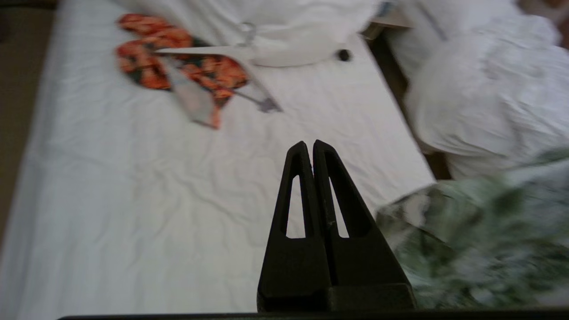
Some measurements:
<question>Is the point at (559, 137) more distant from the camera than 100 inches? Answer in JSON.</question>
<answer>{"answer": false}</answer>
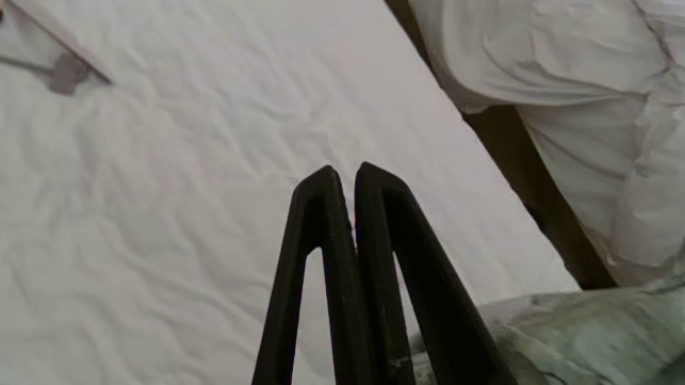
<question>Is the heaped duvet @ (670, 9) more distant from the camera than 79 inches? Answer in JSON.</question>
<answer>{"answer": false}</answer>
